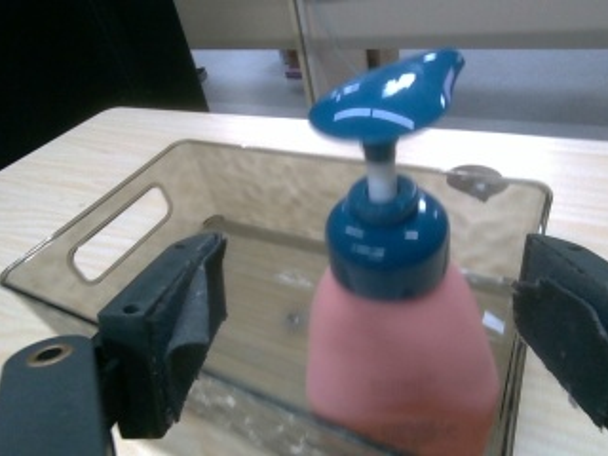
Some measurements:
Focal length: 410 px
Question: Let me know the depth of the bottle near (399, 350).
Answer: 12 centimetres

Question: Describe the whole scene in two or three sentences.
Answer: A pink bottle with a glossy blue pump top stands in a translucent, brownish container with a cut-out handle. The container sits on a light wood-grain surface, and dark gripper fingers are visible on both sides of the photo.

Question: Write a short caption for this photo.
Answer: Pump bottle in a translucent container

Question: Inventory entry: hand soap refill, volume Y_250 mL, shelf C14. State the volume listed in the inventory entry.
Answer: The listed volume is Y_250 mL.

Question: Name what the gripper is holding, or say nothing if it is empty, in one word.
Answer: Nothing

Question: The surface at (268, 114) is how far from the camera?
Answer: 205 centimetres

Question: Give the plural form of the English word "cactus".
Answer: The plural of "cactus" is "cacti" or "cactuses".

